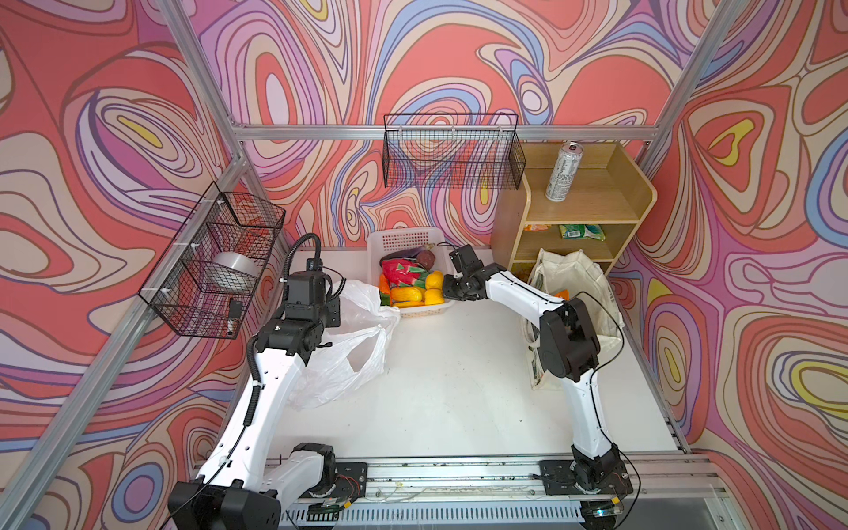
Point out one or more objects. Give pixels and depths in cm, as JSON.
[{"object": "silver tape roll", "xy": [239, 261], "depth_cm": 74.9}]
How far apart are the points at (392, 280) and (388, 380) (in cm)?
32.7
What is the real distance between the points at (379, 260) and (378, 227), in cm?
14.3
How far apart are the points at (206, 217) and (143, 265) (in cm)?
17.9
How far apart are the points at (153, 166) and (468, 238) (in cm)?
95.0
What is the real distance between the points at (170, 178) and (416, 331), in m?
0.72
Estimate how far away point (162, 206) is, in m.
0.69
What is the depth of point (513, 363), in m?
0.94
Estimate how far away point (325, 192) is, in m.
1.10
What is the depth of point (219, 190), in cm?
82.6
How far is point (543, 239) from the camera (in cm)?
104.1
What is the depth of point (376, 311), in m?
0.82
